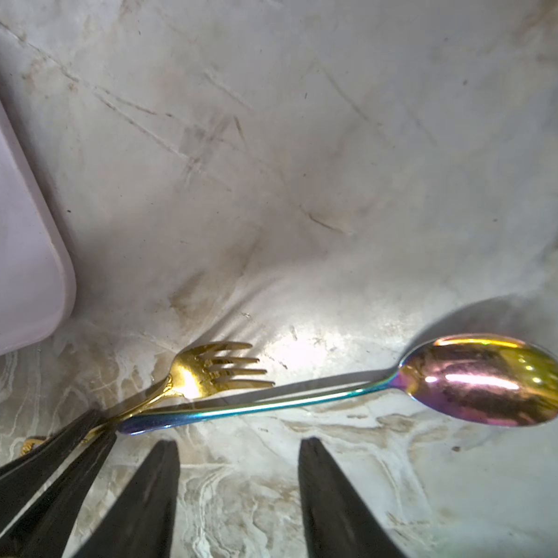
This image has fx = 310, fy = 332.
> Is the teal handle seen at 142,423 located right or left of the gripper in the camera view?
left
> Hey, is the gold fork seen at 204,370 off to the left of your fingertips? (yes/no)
yes
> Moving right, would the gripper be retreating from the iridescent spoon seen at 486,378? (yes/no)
no
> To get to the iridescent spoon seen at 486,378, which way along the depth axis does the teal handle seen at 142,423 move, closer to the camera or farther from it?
closer
